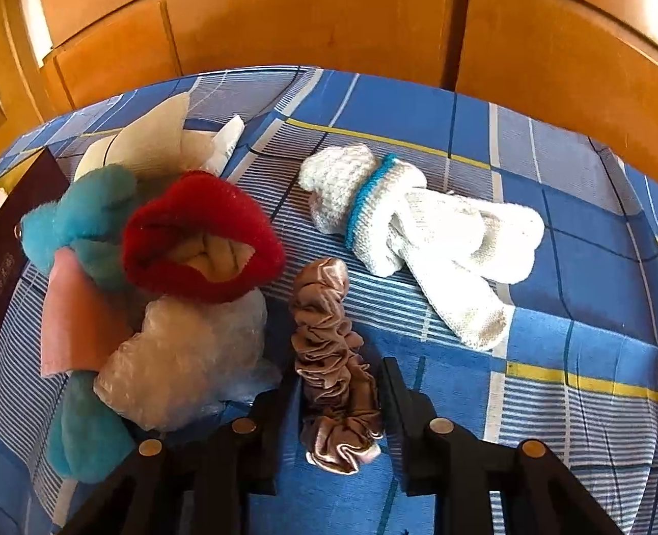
Estimate the distance from the camera to point [556, 268].
The camera sees point [556, 268] at a depth of 15.3 cm.
Which sits further from the lens, point [172, 237] or point [119, 177]?
When point [119, 177] and point [172, 237] are compared by camera distance, the farther is point [119, 177].
Tell me how far into the scene point [394, 339] sits, measured from the camera.
The depth of point [394, 339] is 13.2 cm.
what depth is point [487, 311] at
Point [487, 311] lies at roughly 13.0 cm from the camera.
Seen from the camera, which is farther off, point [539, 61] or point [433, 395]?
Between point [539, 61] and point [433, 395], the greater distance from the camera belongs to point [539, 61].
I'd like to know the distance between point [556, 268] and point [119, 177].
Taking depth into account, point [556, 268] and point [119, 177] are 24.2 cm apart.
I'm wondering how far point [172, 237] is from point [394, 339].
The straight-line distance between point [394, 339] and point [172, 237] is 9.8 cm.
